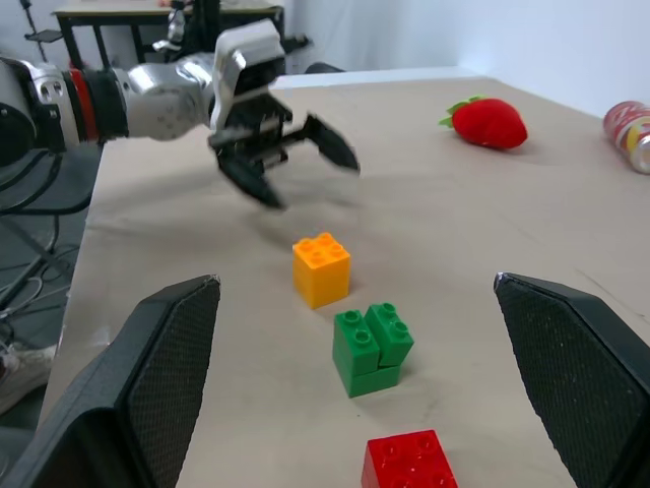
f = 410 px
(1) From this vantage point, how far off is the green cube at pixel 373,347?
(a) 36.3 cm
(b) 20.6 cm
Solution: b
(2) How wide does the yellow-orange cube at pixel 322,268 measure?
(a) 1.0 cm
(b) 8.5 cm
(c) 2.0 cm
(d) 4.1 cm
Solution: d
(3) What's the range from the camera to the yellow-orange cube at pixel 322,268?
(a) 15.0 cm
(b) 26.6 cm
Solution: b
